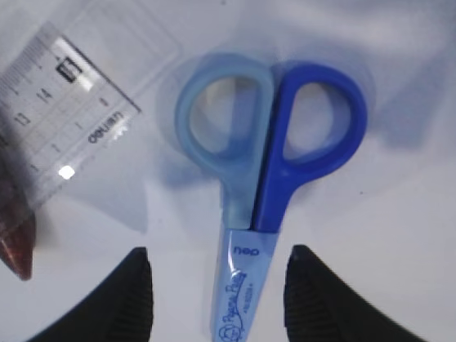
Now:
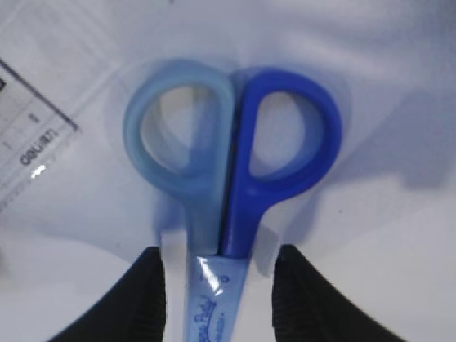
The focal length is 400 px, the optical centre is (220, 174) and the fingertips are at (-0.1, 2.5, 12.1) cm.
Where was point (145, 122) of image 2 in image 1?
[193, 109]
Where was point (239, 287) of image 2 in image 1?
[268, 260]
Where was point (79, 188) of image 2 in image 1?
[131, 167]
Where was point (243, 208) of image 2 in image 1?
[275, 188]
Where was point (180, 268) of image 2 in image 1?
[213, 243]
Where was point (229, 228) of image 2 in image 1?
[261, 205]
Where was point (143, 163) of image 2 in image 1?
[190, 145]
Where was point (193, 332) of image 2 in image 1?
[223, 301]
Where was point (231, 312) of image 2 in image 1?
[259, 283]
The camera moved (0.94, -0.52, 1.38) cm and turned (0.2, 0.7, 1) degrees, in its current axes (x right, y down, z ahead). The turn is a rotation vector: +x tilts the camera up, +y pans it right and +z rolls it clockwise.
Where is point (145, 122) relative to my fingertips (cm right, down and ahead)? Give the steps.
Match in image 1: (193, 109)
Lens distortion: small
Corrected for the turn = (193, 109) rotated by (-0.2, -0.7, -1) degrees = (187, 111)
Parallax in x = 187 − 145 = 42 px
Pixels from centre = 187 − 220 = -33 px
Depth = (focal length × move right − pixels from centre × move ahead) / parallax = (400 × 0.94 − (-33) × 1.38) / 42 = (376 − (-45.54)) / 42 = 421.54 / 42 = 10.0 cm
Right of the camera = (x − centre x) × depth / focal length = (145 − 220) × 10.0 / 400 = -1.9 cm
Down from the camera = (y − centre y) × depth / focal length = (122 − 174) × 10.0 / 400 = -1.3 cm
Offset = (right, down, depth) − fingertips = (-1.9, -1.3, 10.0) − (-0.1, 2.5, 12.1) = (-1.8, -3.8, -2.1) cm
If I closed now, would that point be between the fingertips? no
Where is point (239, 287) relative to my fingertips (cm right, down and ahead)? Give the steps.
Match in image 1: (268, 260)
Lens distortion: small
Corrected for the turn = (268, 260) rotated by (-0.2, -0.7, -1) degrees = (265, 261)
Parallax in x = 265 − 239 = 26 px
Pixels from centre = 265 − 220 = 45 px
Depth = (focal length × move right − pixels from centre × move ahead) / parallax = (400 × 0.94 − 45 × 1.38) / 26 = (376 − 62.1) / 26 = 313.9 / 26 = 12.1 cm
Right of the camera = (x − centre x) × depth / focal length = (239 − 220) × 12.1 / 400 = 0.6 cm
Down from the camera = (y − centre y) × depth / focal length = (287 − 174) × 12.1 / 400 = 3.4 cm
Offset = (right, down, depth) − fingertips = (0.6, 3.4, 12.1) − (-0.1, 2.5, 12.1) = (0.7, 0.9, 0.0) cm
If I closed now, would that point be between the fingertips? yes
